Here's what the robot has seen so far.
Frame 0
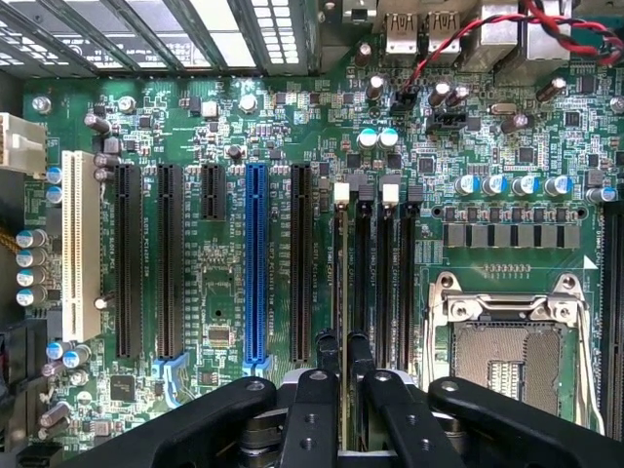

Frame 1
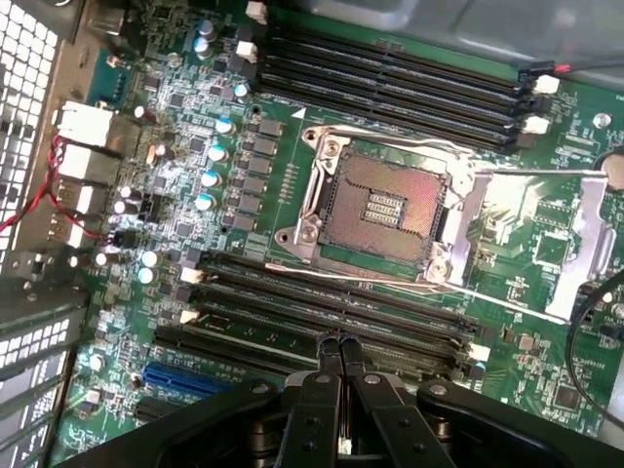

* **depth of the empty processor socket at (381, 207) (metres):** 0.203
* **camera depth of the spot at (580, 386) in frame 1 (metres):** 0.202
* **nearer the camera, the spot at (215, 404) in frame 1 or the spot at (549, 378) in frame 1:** spot at (215, 404) in frame 1
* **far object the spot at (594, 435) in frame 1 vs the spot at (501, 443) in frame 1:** spot at (594, 435) in frame 1
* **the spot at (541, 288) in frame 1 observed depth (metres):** 0.202
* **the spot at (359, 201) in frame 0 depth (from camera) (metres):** 0.163
